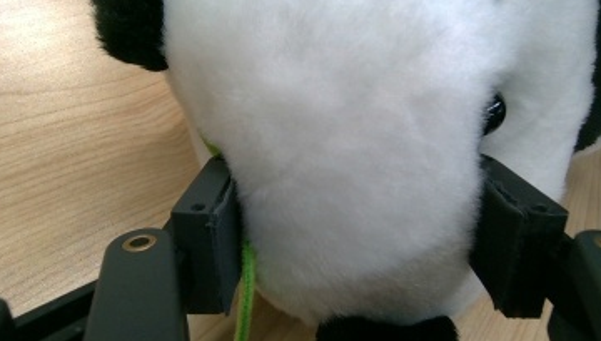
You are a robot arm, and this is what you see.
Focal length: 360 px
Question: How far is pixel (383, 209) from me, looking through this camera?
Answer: Around 0.076 metres.

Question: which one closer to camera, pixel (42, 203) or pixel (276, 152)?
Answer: Pixel (276, 152), it seems.

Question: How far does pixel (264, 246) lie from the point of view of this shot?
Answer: 0.086 metres or so.

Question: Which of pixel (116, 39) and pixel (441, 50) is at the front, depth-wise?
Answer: It looks like pixel (441, 50) is nearer.

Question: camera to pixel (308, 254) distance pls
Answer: Roughly 0.083 metres from the viewpoint.

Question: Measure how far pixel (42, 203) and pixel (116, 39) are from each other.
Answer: The distance is about 0.063 metres.

